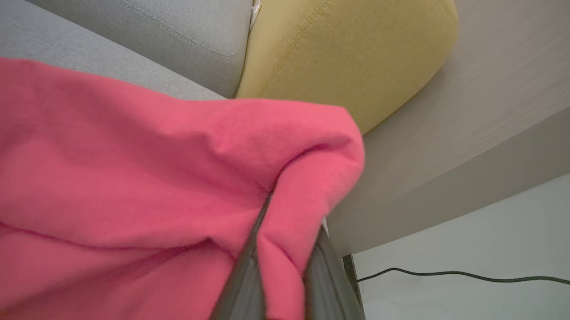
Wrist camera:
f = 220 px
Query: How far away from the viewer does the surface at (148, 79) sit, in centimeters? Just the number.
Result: 28.0
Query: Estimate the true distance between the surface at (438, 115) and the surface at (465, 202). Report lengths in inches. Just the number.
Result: 7.7
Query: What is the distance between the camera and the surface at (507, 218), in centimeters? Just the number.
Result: 43.6
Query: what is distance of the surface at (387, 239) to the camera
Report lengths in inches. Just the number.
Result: 23.7
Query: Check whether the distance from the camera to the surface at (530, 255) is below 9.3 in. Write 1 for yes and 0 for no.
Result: 0
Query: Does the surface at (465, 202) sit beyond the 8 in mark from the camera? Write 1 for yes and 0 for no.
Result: 1
